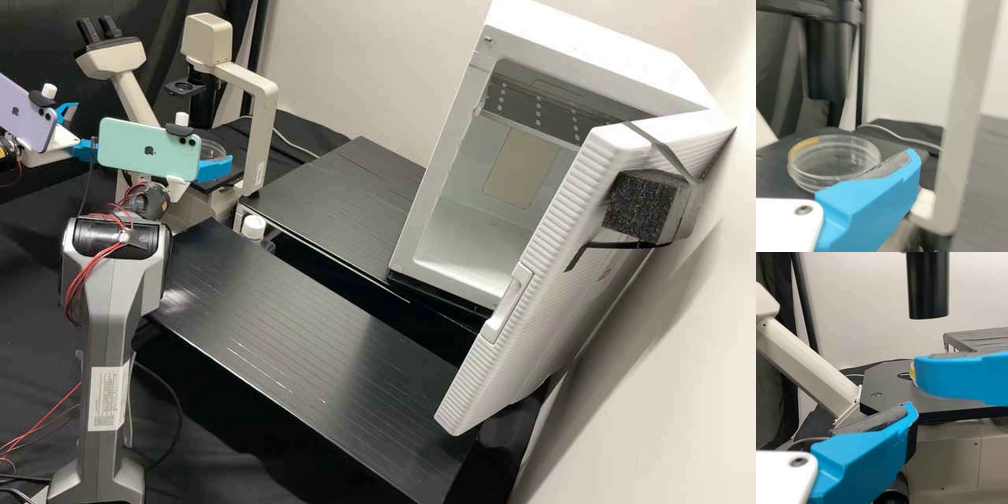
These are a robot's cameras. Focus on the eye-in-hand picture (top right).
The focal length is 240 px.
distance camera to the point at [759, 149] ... 28 centimeters
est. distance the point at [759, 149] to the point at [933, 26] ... 80 centimeters
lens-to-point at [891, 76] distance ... 101 centimeters
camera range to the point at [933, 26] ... 89 centimeters
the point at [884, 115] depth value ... 107 centimeters
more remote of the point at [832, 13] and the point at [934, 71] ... the point at [934, 71]
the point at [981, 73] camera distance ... 17 centimeters
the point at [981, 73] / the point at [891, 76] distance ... 86 centimeters
